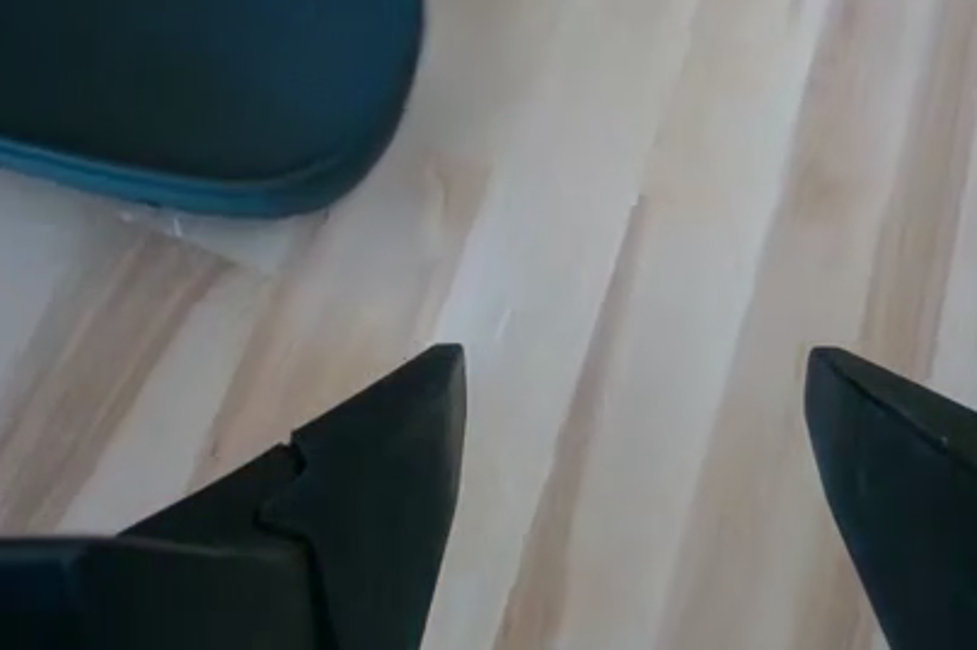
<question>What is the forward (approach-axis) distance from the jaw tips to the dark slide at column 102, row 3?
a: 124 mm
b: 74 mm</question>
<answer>b</answer>
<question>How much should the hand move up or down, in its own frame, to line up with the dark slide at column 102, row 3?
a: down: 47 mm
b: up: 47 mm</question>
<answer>b</answer>
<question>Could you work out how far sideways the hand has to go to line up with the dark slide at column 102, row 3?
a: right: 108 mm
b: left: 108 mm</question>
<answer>b</answer>
